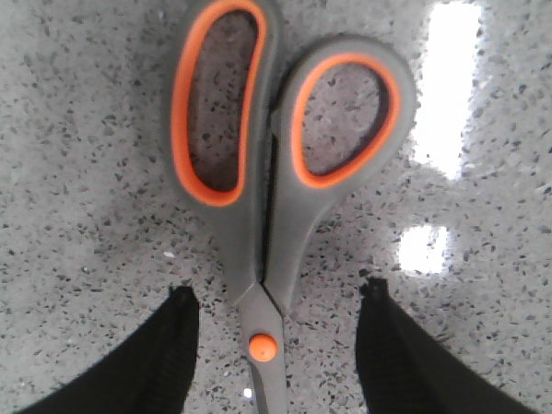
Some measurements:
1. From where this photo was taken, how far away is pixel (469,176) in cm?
15.0 cm
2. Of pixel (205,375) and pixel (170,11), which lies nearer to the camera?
pixel (170,11)
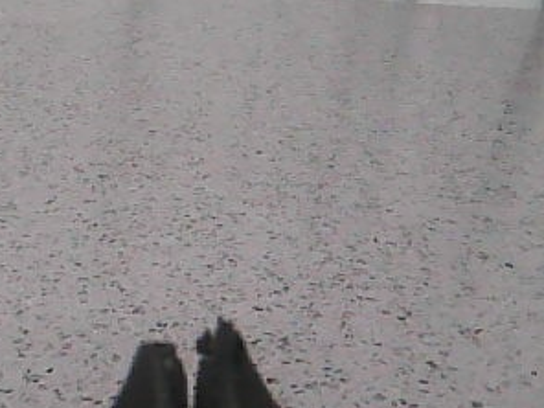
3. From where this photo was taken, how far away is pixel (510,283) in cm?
32.1 cm
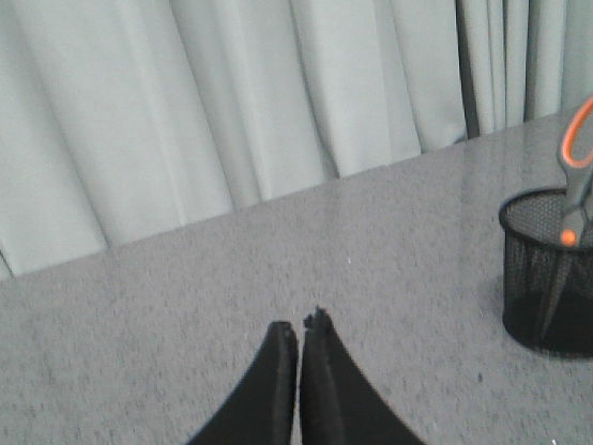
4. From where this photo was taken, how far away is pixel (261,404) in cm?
8.0 cm
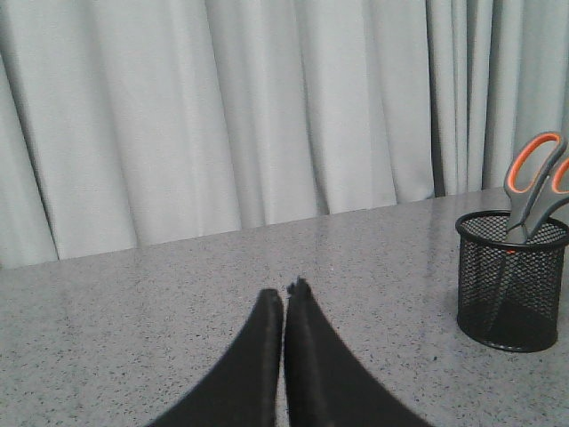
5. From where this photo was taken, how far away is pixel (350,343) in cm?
39.4 cm
